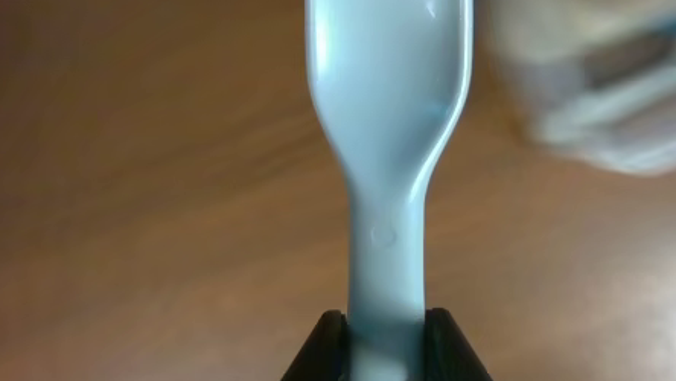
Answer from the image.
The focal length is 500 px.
1. Pick the farther one: the spot at pixel column 510, row 183 or the spot at pixel column 455, row 342.
spot at pixel column 510, row 183
2. depth of the spot at pixel column 637, row 108
(in cm) Just the number.
31.6
3. Estimate depth: the spot at pixel column 465, row 124. (in cm) Just the number.
32.5
